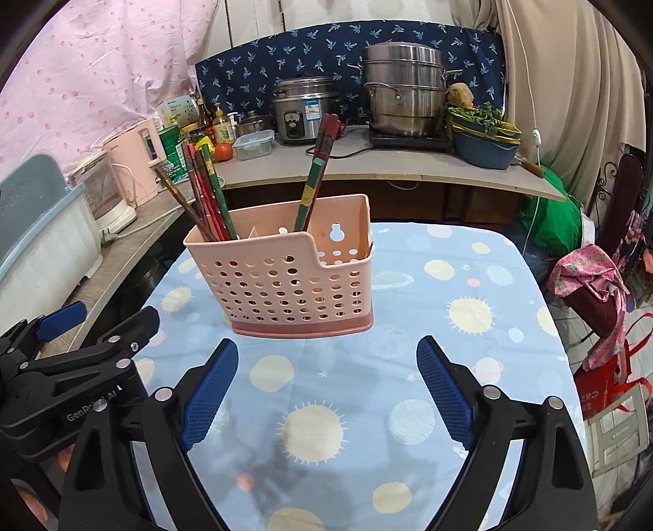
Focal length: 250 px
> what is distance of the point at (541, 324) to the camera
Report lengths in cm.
25.4 cm
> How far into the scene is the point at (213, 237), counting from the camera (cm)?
26.6 cm
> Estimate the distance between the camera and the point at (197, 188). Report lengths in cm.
24.9 cm
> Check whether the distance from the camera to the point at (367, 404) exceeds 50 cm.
no
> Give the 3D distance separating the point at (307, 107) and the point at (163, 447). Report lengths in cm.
92.4 cm
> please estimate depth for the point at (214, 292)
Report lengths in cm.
27.2 cm
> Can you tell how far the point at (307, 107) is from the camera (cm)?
73.0 cm
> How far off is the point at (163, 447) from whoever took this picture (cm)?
4.2 cm
